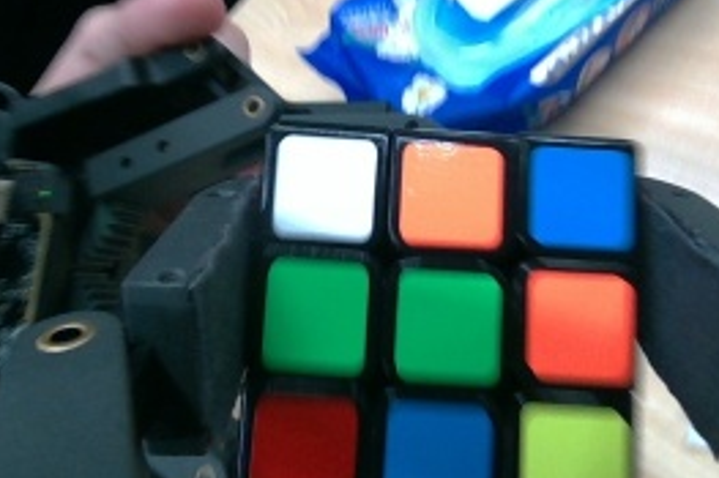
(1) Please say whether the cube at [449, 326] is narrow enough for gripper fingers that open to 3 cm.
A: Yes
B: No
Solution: A
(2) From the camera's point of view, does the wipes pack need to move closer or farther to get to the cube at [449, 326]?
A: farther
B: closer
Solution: B
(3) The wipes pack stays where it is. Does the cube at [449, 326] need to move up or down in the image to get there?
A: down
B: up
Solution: B
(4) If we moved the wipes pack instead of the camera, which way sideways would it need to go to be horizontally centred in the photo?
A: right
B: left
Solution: B
